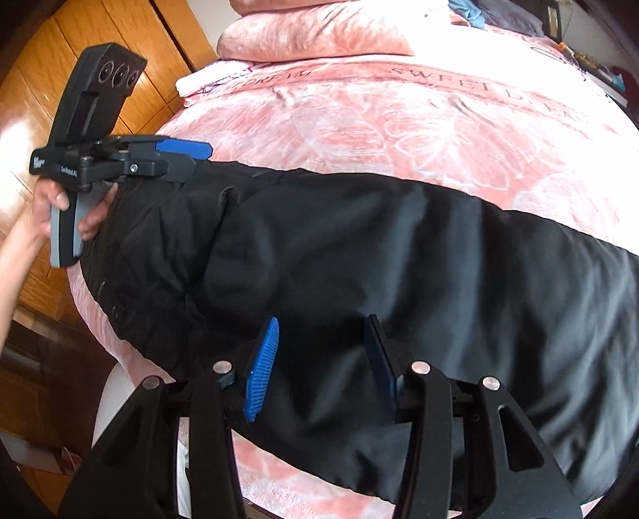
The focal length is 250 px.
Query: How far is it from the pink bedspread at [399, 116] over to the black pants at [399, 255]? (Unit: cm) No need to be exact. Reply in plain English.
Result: About 21 cm.
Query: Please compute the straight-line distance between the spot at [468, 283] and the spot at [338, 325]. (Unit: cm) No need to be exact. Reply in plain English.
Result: Roughly 8 cm.
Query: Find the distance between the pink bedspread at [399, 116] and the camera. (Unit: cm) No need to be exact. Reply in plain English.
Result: The camera is 25 cm from the pink bedspread at [399, 116].
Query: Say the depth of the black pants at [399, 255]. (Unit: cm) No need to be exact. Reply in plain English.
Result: About 14 cm.
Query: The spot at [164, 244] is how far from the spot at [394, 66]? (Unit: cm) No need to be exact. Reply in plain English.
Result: That's roughly 49 cm.
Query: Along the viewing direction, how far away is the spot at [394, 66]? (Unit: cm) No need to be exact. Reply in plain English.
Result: About 35 cm.
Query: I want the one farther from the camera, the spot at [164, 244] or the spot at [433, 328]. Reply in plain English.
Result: I think the spot at [164, 244].
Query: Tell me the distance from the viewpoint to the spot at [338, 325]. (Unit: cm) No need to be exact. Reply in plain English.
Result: Looks like 13 cm.
